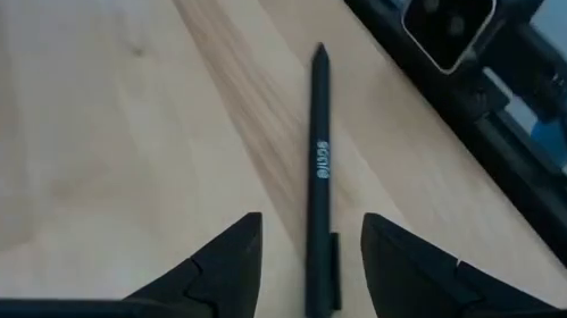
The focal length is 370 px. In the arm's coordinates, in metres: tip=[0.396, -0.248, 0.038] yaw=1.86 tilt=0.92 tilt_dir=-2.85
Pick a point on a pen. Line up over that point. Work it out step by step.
Pen: at (320, 192)
Where the gripper would land: (307, 266)
Error right in the image: about 0.007 m
Error up in the image: about 0.030 m
Image right, in the arm's axes = (cos(yaw), sin(yaw)) = (cos(1.86), sin(1.86)) = (-0.285, 0.958)
Image up, in the arm's axes = (-sin(yaw), cos(yaw)) = (-0.958, -0.285)
Move = error right * image right + error up * image up = 0.007 * (-0.285, 0.958) + 0.030 * (-0.958, -0.285) = (-0.031, -0.002) m
Target = tip + move = (0.396, -0.248) + (-0.031, -0.002) = (0.365, -0.250) m
Length of the move = sqrt((-0.031)^2 + (-0.002)^2) = 0.031 m
Lined up already (within 0.02 m)? 0.031 >= 0.02, so no
